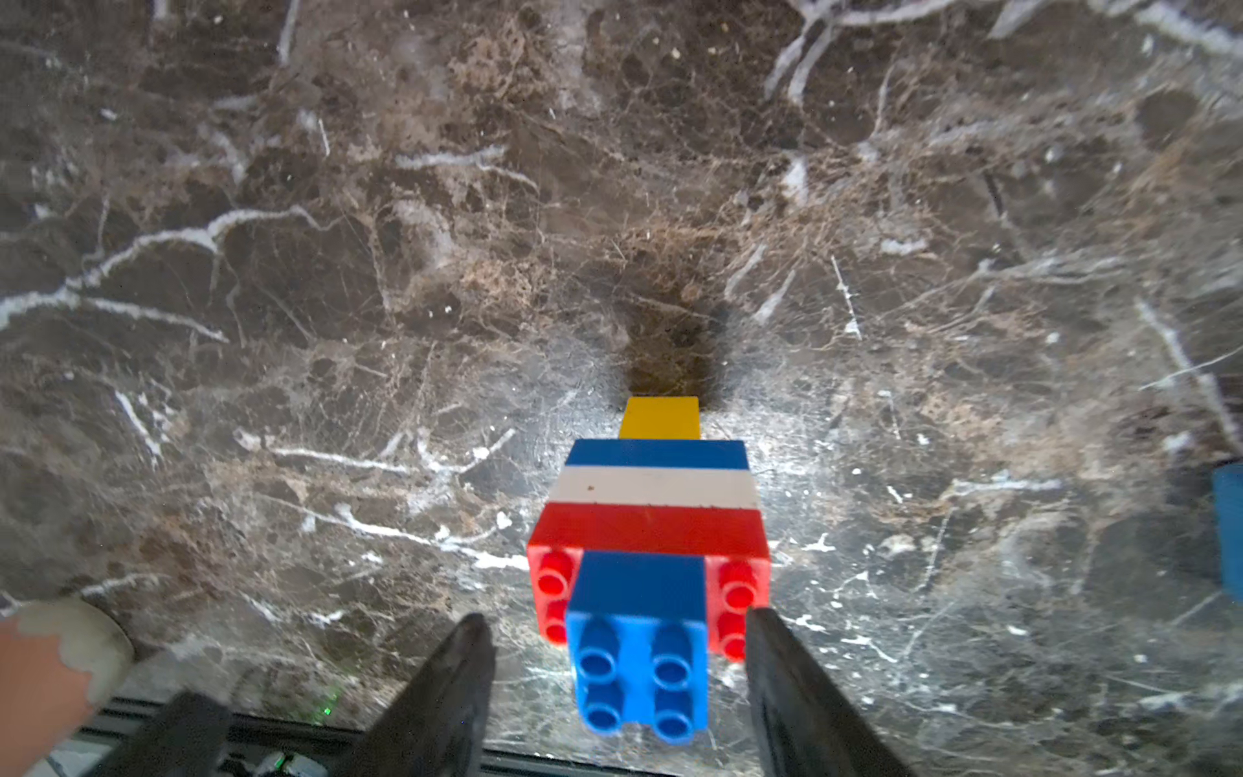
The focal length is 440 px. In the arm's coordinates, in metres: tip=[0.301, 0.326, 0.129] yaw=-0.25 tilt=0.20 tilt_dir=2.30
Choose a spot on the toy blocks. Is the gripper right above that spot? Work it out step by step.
Toy blocks: at (655, 511)
Going straight down, the gripper lands at: (622, 629)
Error right in the picture ~ 0.004 m
Error up in the picture ~ 0.005 m
Picture right, in the arm's axes = (cos(yaw), sin(yaw)) = (cos(-0.25), sin(-0.25)) = (0.969, -0.247)
Picture up, in the arm's axes = (-sin(yaw), cos(yaw)) = (0.247, 0.969)
Move = error right * picture right + error up * picture up = 0.004 * (0.969, -0.247) + 0.005 * (0.247, 0.969) = (0.005, 0.004) m
Goal = tip + move = (0.301, 0.326) + (0.005, 0.004) = (0.306, 0.330) m
Distance to move = sqrt(0.005**2 + 0.004**2) = 0.006 m
Lined up (within 0.02 m)? 0.006 < 0.02, so yes
